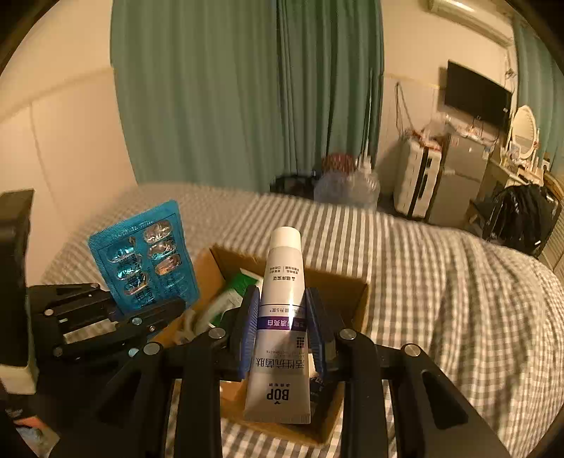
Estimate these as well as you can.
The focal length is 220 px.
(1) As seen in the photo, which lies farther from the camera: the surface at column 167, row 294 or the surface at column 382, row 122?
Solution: The surface at column 382, row 122.
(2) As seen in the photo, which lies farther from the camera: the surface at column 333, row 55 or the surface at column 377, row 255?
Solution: The surface at column 333, row 55.
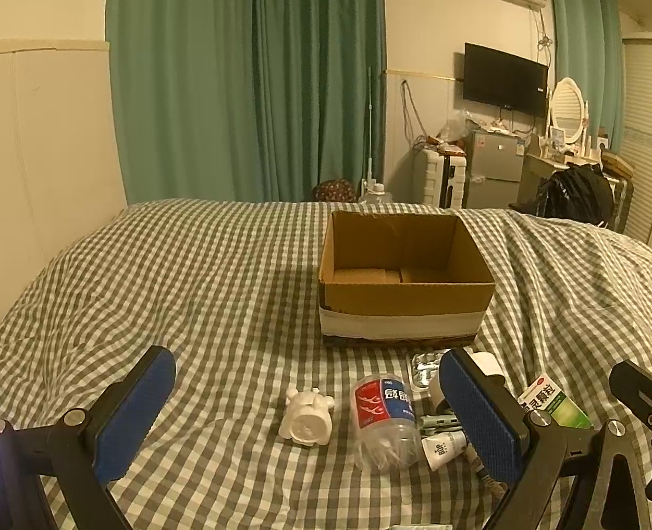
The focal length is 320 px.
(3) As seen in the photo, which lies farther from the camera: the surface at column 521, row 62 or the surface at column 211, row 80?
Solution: The surface at column 521, row 62.
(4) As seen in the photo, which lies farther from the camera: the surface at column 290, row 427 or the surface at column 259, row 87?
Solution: The surface at column 259, row 87.
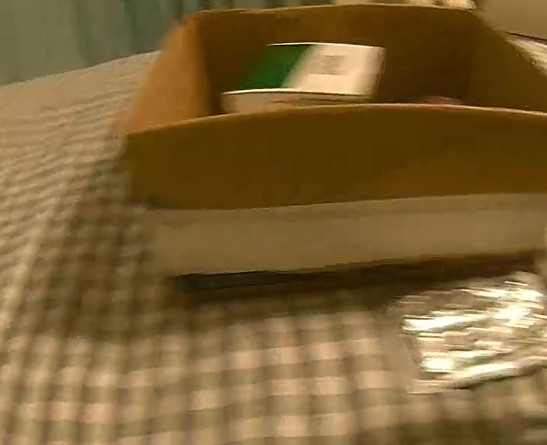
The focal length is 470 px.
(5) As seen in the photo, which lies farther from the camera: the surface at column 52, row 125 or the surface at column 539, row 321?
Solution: The surface at column 52, row 125.
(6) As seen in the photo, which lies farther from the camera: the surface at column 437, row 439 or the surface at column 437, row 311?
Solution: The surface at column 437, row 311.
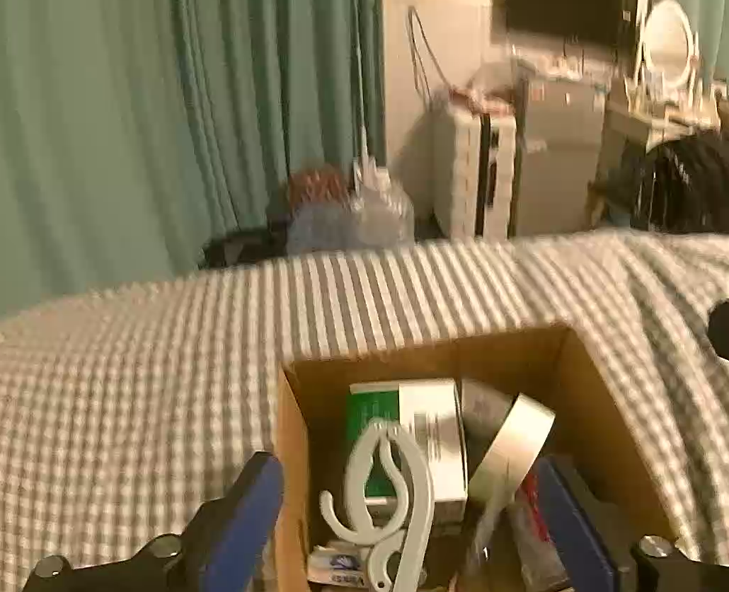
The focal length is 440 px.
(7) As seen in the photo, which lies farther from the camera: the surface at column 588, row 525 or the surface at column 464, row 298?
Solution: The surface at column 464, row 298.
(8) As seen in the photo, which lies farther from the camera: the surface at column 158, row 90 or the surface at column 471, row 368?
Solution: The surface at column 158, row 90.
